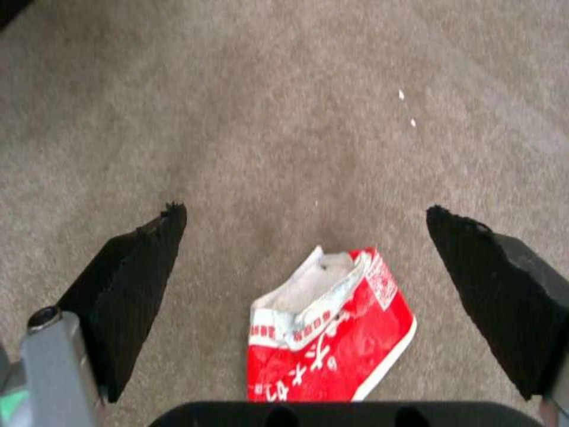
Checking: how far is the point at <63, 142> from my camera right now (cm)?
27 centimetres.
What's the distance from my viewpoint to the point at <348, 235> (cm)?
30 centimetres.
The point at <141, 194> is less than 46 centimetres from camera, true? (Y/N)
Y.
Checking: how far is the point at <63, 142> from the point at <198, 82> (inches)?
5 inches.
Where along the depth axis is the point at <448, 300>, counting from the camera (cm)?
30 centimetres.
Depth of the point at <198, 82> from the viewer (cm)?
32 centimetres.
